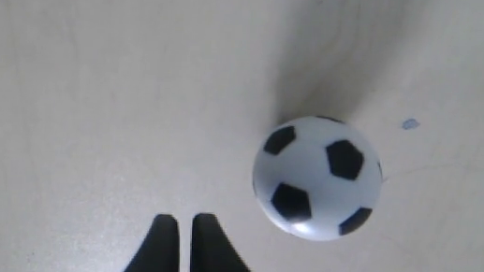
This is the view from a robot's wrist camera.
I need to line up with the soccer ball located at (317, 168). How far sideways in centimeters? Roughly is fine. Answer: Right 3cm
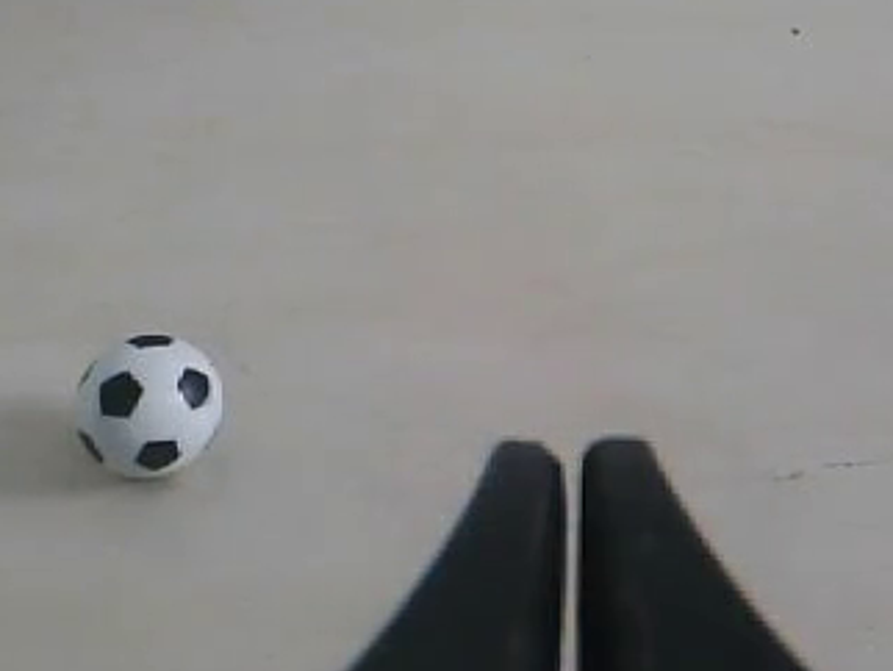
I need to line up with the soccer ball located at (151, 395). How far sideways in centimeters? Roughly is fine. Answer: Left 10cm
